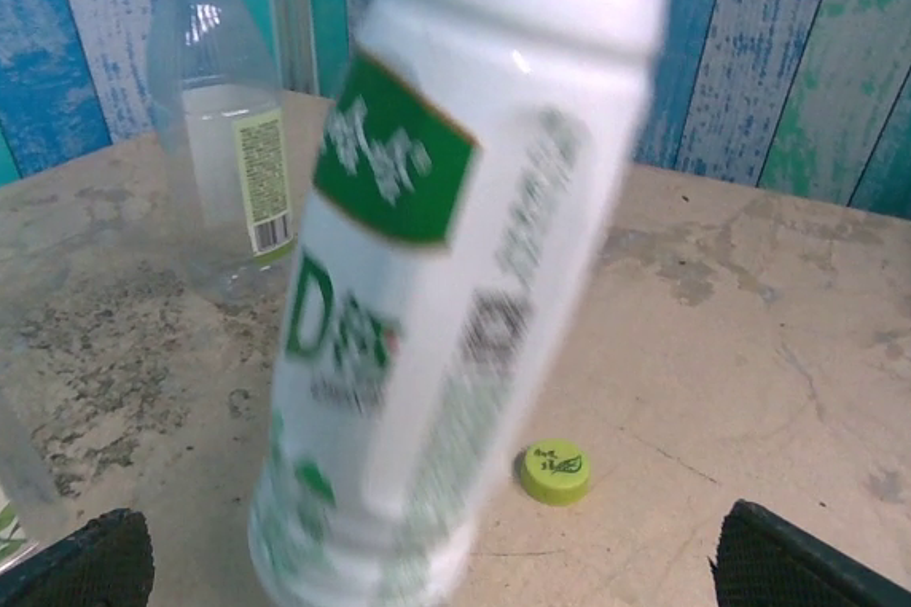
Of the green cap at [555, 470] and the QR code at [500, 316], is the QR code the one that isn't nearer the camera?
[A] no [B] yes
A
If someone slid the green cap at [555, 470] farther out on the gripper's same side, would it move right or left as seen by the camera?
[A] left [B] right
B
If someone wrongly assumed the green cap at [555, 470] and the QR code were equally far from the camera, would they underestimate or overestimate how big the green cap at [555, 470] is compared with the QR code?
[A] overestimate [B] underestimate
B
